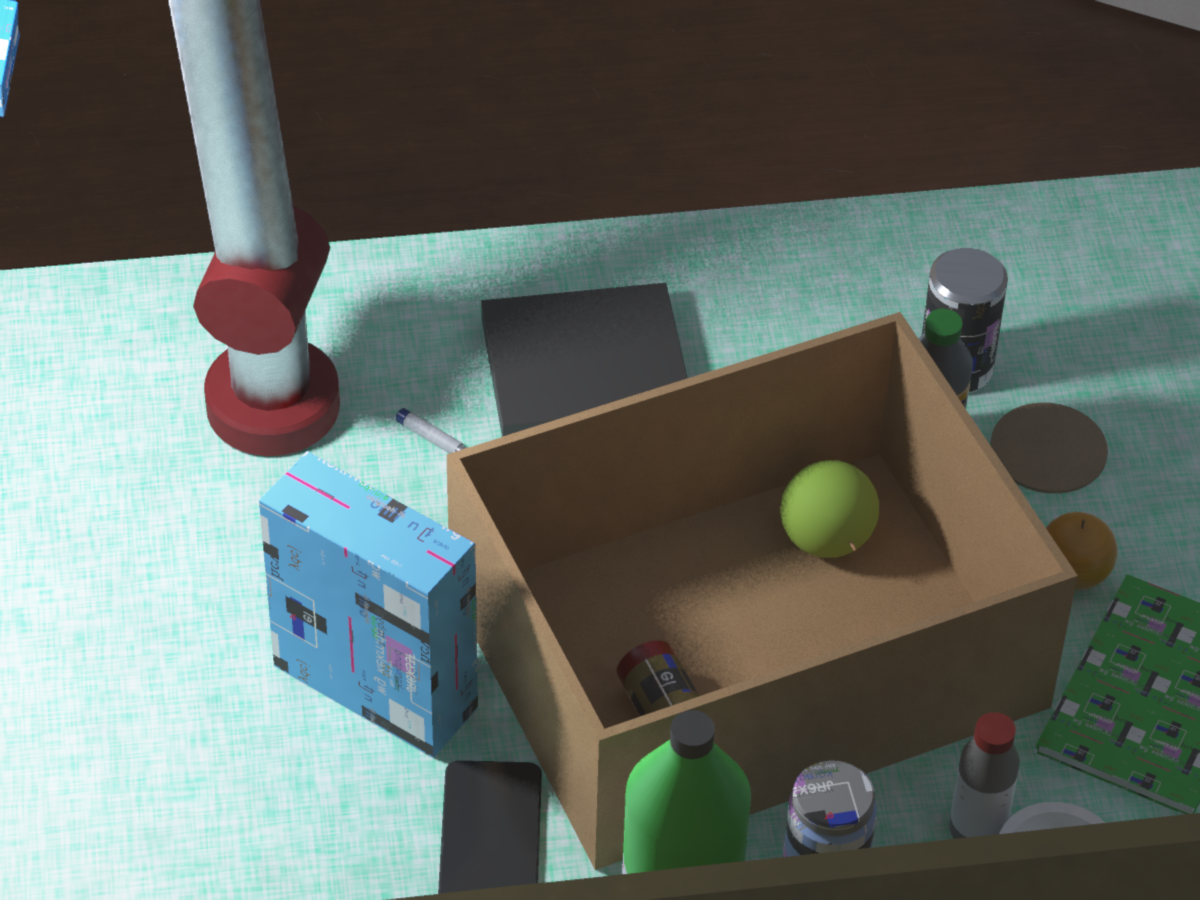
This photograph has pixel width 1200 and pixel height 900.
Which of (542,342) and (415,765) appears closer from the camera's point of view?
(415,765)

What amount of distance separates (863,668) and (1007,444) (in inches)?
15.98

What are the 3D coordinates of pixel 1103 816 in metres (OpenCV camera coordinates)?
(0.394, 0.287, 2.650)

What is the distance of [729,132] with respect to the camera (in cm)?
450.0

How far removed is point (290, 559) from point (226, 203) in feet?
0.97

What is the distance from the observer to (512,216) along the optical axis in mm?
4390

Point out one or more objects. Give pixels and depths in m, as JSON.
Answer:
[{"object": "marker", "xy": [428, 431], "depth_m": 2.882}, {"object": "bottle", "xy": [985, 779], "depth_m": 2.556}]

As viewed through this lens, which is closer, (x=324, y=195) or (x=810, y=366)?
(x=810, y=366)

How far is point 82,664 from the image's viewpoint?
2.73 metres

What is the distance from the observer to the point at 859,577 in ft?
9.18

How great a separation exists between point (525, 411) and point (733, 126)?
5.546 ft

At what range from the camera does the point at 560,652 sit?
2532 mm

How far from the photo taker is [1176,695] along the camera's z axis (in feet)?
8.90

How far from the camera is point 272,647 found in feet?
8.90

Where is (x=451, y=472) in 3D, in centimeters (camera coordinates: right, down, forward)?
(-11.7, 1.8, 265.9)

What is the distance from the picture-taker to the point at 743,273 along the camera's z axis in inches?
119.21

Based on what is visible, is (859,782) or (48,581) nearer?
(859,782)

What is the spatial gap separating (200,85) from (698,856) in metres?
0.72
